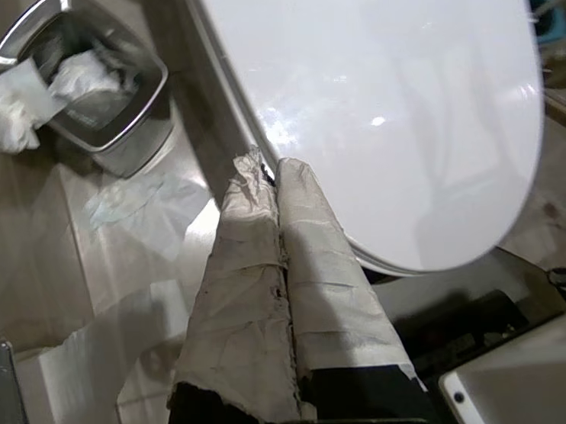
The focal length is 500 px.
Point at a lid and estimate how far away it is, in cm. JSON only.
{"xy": [384, 61], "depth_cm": 56.8}
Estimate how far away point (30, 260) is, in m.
0.691
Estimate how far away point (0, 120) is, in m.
0.672
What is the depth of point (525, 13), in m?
0.583
